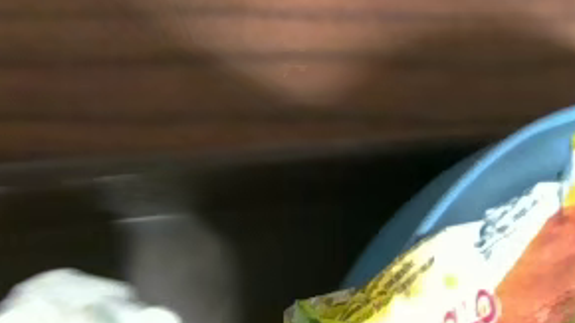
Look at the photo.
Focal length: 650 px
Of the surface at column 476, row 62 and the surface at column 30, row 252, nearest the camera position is the surface at column 30, row 252.
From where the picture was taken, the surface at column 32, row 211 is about 14 centimeters away.
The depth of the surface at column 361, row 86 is 19 centimeters.
